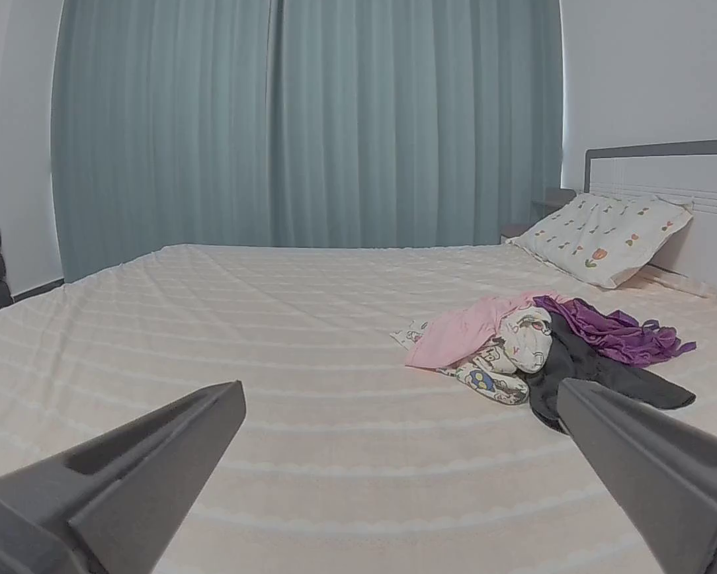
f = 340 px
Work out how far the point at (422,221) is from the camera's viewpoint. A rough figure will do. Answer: approx. 1804 mm
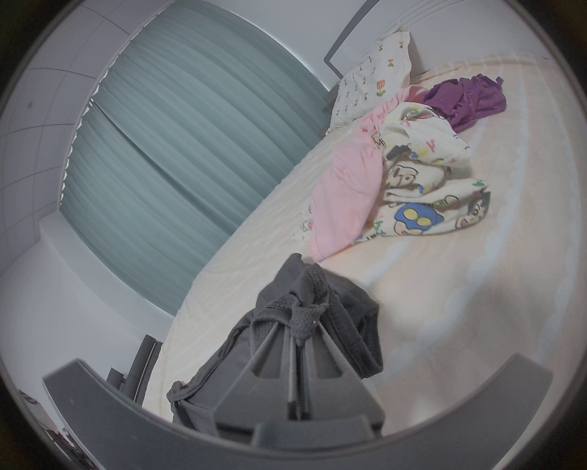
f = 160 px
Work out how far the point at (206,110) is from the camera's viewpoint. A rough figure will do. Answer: approx. 1035 mm
